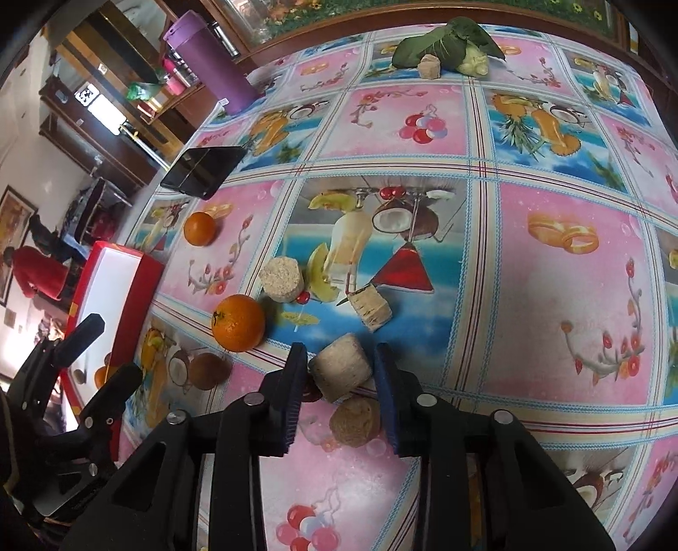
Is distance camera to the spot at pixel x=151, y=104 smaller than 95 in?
Yes.

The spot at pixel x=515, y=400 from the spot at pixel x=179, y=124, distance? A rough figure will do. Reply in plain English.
I get 92 in.

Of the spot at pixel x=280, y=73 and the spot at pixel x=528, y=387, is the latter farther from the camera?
No.

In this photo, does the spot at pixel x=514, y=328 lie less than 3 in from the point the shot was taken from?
No.

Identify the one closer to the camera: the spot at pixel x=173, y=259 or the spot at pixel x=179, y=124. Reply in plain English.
It's the spot at pixel x=173, y=259.

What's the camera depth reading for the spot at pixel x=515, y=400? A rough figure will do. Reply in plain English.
Roughly 4 in from the viewpoint.

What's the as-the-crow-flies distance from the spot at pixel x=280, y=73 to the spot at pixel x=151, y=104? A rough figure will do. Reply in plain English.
66 in or so.

